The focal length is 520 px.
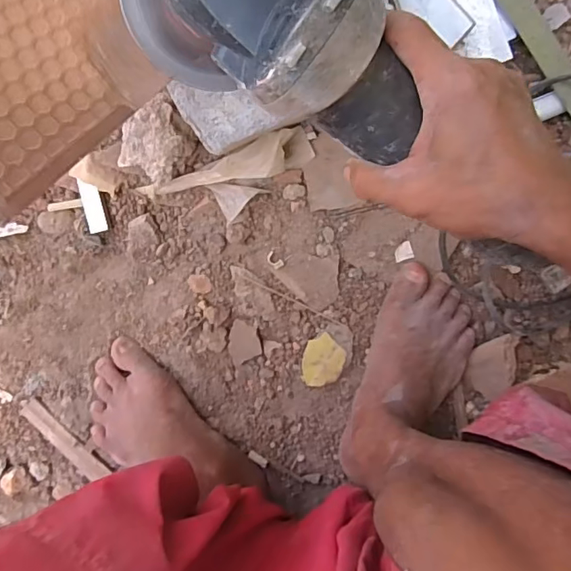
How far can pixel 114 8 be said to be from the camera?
0.849 ft

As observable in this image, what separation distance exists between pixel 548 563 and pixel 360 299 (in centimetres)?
33.5

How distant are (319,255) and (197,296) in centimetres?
12.9

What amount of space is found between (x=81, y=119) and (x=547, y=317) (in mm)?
450

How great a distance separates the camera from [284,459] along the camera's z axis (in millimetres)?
553

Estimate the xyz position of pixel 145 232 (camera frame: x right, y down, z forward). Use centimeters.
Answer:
(-13.7, -5.6, 51.2)

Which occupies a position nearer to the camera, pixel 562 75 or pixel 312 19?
pixel 312 19

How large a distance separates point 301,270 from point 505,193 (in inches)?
11.51

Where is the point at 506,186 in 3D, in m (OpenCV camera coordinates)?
(0.101, -0.046, 0.229)

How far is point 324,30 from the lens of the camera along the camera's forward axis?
0.689 feet

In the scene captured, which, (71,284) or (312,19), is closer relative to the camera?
(312,19)

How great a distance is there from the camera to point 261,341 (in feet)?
1.762

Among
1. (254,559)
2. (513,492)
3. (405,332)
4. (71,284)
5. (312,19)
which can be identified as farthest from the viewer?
(71,284)

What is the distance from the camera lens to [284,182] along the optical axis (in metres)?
0.498

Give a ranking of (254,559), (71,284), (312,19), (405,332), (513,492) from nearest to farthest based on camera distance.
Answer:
(312,19)
(513,492)
(254,559)
(405,332)
(71,284)

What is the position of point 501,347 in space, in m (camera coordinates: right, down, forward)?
(0.206, 0.056, 0.494)

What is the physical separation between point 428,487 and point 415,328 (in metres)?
0.233

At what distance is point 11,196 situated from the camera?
0.722 ft

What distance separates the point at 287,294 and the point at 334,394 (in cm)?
11.8

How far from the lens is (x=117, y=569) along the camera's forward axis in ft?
0.930

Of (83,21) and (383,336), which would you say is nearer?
(83,21)

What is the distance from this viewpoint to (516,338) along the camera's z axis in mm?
491

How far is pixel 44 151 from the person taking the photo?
23.1 centimetres
